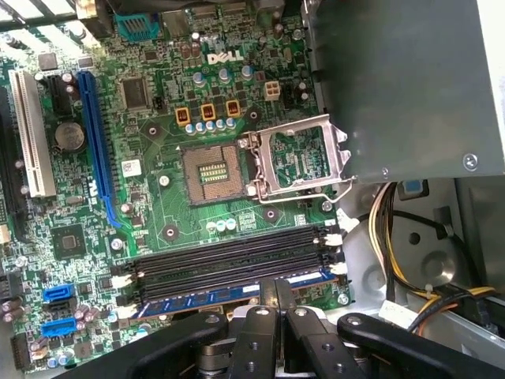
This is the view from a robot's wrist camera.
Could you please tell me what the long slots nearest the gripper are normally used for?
Holding memory modules.
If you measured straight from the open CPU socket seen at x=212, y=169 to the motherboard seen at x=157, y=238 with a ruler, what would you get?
about 0.06 m
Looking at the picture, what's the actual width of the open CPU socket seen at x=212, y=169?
about 0.04 m
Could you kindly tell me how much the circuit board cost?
Can't tell from the photo.
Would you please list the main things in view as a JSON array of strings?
["green circuit board", "open CPU socket with metal frame", "memory slots", "blue expansion slot", "white expansion slot", "coin cell battery", "bundled cables", "grey metal panel", "black gripper"]
